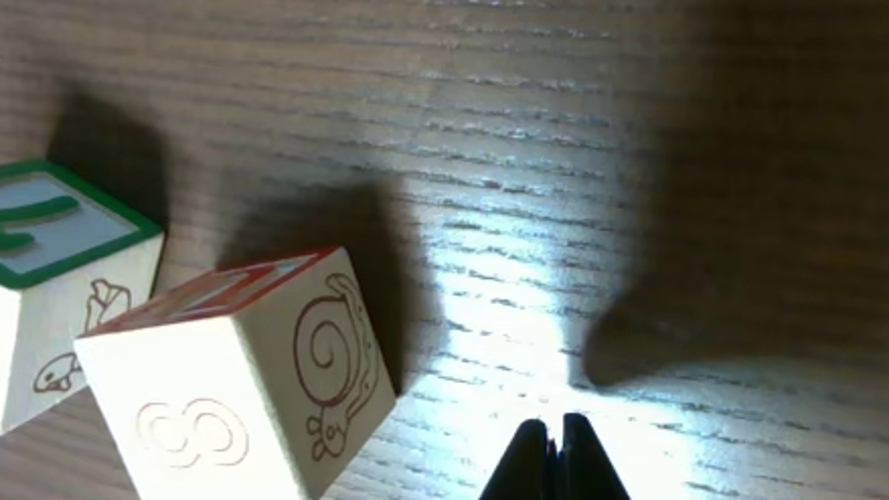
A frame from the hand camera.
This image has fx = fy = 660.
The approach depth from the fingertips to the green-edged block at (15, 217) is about 2.4 cm.
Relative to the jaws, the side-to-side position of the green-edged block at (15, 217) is 8.6 cm left.
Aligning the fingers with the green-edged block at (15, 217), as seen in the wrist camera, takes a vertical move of 2.9 cm up.
